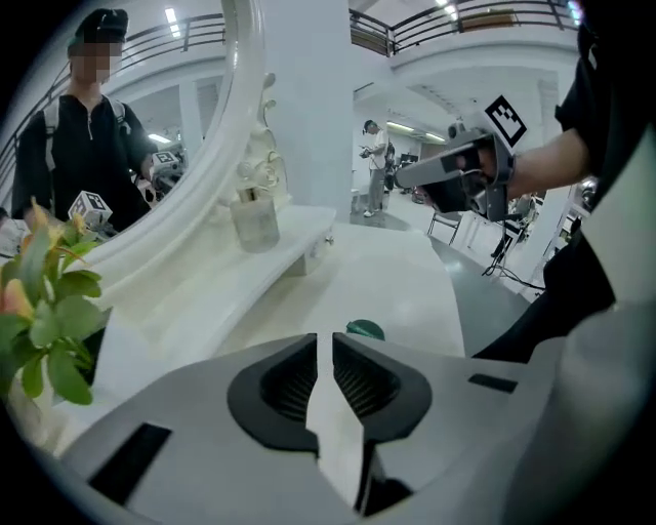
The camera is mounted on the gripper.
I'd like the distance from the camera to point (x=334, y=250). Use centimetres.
39.9

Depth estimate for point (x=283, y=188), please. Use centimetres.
35.2

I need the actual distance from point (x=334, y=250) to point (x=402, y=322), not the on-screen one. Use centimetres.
23.7

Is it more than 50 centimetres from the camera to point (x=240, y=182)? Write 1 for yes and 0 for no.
0

